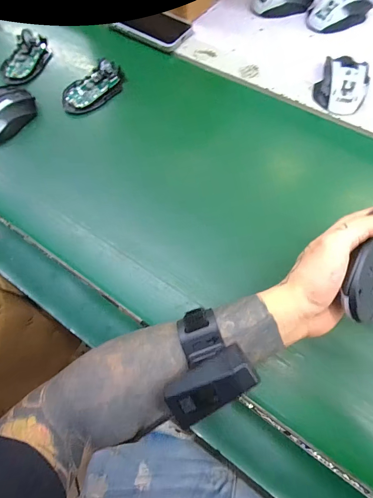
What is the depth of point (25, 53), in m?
0.49
